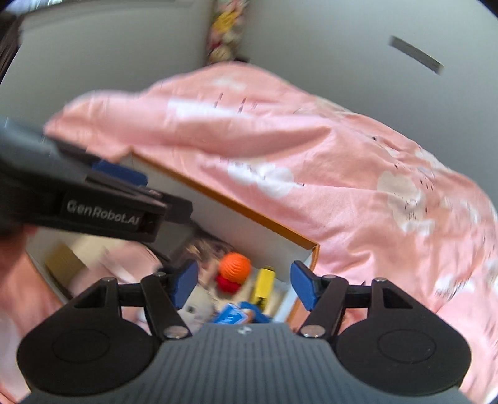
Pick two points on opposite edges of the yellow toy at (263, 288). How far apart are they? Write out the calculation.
True size ~ 2.4 cm
Endpoints: (253, 285), (272, 291)
Size in the image = sqrt((272 - 253)**2 + (291 - 285)**2) = 20 px
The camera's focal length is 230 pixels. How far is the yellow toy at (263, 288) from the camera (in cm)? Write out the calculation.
Distance from the camera = focal length * true size / size in the image = 230 * 2.4 / 20 = 27.6 cm
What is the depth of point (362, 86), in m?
1.44
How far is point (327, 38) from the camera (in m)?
1.35
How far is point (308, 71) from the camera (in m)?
1.61
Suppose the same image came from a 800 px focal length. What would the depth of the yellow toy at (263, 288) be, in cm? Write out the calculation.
Distance from the camera = focal length * true size / size in the image = 800 * 2.4 / 20 = 96.0 cm
